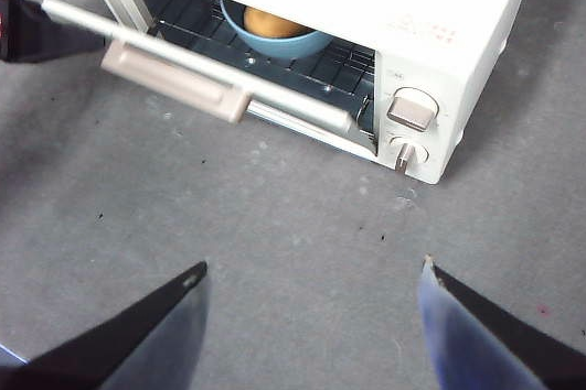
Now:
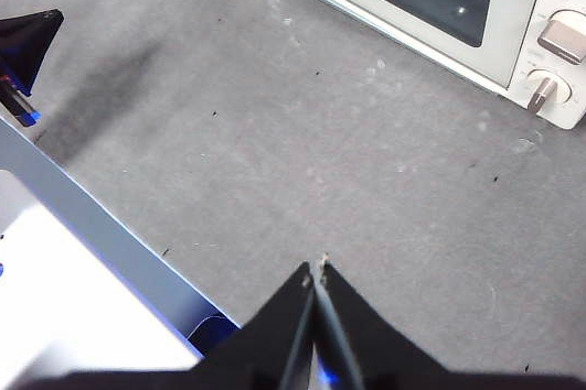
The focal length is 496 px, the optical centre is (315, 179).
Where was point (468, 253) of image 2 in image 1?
[370, 313]
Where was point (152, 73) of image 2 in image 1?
[30, 184]
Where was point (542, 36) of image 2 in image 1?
[390, 112]
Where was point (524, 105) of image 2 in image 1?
[393, 168]
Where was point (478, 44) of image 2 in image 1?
hidden
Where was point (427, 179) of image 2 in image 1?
[322, 247]
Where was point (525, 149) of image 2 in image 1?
[403, 206]
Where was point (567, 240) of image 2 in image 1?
hidden
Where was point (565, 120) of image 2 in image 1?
[430, 177]
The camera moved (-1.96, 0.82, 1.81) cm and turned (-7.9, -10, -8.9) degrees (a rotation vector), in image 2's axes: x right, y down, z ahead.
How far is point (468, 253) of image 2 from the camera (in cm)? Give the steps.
Same point in image 1: (370, 313)
Lens distortion: small
Without the rotation = (370, 313) rotated by (7.9, 10, 8.9) degrees = (441, 259)
Disparity in x = 441 - 468 = -27 px
Pixels from centre = 441 - 315 = 126 px
Depth = (focal length * move right - pixels from centre * move ahead) / disparity = (496 * (-1.96) - 126 * 1.81) / (-27) = (-972.16 - 228.06) / (-27) = -1200.22 / (-27) = 44.5 cm
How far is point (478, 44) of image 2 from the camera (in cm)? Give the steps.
Same point in image 1: hidden, so can't triangulate
Depth ~ 43.1 cm
